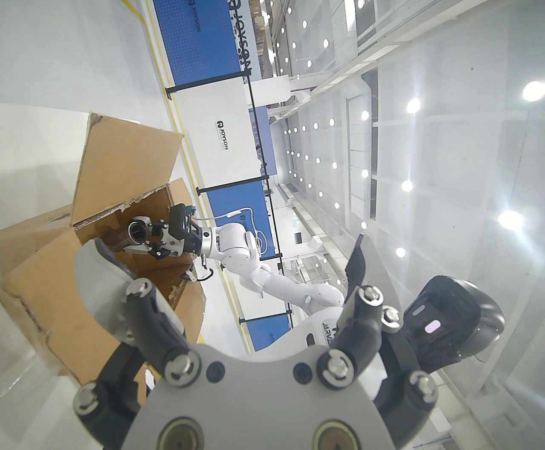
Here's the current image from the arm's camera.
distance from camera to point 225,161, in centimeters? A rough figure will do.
Roughly 301 centimeters.

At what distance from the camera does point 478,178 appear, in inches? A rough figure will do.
Roughly 142 inches.

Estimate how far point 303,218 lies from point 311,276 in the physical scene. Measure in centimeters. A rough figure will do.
Roughly 233 centimeters.

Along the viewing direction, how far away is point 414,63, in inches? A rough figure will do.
Roughly 161 inches.

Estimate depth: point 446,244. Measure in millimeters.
Roughly 4428 millimeters.

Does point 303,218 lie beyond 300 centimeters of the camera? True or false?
True.

